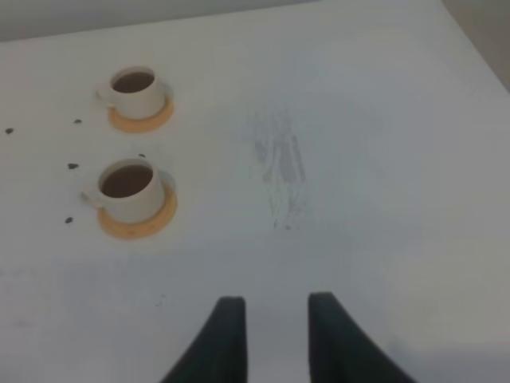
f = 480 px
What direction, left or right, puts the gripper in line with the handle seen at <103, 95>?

left

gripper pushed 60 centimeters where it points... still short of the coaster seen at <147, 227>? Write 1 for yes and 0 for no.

0

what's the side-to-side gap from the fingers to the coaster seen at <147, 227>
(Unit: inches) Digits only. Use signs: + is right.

-3.8

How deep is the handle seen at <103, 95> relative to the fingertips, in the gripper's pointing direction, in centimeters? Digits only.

41.5

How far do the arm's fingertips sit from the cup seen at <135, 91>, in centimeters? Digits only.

44.3

